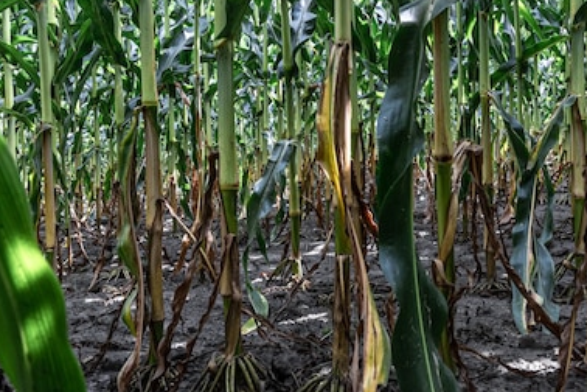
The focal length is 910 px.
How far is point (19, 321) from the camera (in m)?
0.563
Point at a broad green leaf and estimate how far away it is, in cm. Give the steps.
Pixel: (527, 215)
Edge pixels: (527, 330), (564, 100)
Size in the image = √((564 − 527)² + (330 − 100)²) = 233 px
Physical size ≈ 29.3 cm
Distance = focal length × physical size / size in the image = 910 × 29.3 / 233 = 114.4 cm
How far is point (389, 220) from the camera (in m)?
0.921
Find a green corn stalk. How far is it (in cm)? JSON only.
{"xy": [149, 101], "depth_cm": 126.7}
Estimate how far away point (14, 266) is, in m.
0.557
